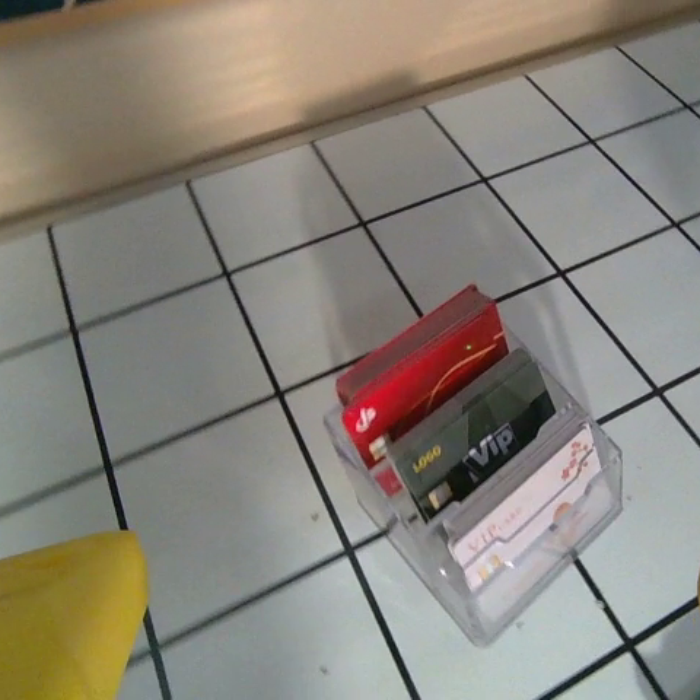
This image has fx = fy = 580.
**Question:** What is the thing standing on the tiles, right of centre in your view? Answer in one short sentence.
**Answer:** It is a clear plastic holder with several rows of cards in it.

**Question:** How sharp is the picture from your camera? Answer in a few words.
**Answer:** Slightly soft and grainy.

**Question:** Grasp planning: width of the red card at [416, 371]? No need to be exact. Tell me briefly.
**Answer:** Maybe 4 centimetres.

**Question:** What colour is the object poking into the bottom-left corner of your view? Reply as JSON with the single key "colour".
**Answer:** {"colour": "yellow"}

